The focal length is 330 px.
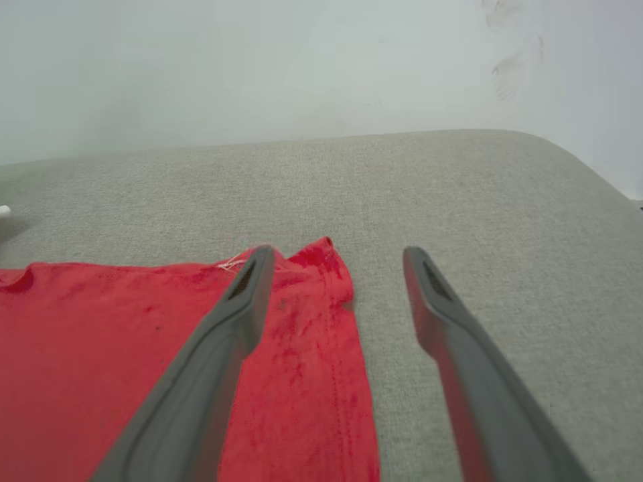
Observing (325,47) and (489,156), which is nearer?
(489,156)

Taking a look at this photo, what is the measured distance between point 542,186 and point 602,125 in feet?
1.54

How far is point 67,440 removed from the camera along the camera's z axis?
0.15 m

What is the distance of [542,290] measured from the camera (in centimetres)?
20.3

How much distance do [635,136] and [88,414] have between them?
35.46 inches

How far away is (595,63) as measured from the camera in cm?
50.9

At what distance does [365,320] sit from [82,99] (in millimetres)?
602

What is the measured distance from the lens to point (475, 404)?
0.06m

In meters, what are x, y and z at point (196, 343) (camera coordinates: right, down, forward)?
(-0.028, 0.023, 0.073)

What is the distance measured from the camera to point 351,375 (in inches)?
6.62

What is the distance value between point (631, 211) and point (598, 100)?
429mm

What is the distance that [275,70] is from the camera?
0.51m

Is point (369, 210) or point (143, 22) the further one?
point (143, 22)

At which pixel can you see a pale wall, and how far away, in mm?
(175,67), 505 mm

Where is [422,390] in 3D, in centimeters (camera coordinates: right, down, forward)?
(5.1, 7.6, 16.3)

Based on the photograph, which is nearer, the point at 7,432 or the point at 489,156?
the point at 7,432

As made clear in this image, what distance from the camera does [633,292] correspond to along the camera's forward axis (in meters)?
0.20

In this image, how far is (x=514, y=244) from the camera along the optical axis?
0.23 meters
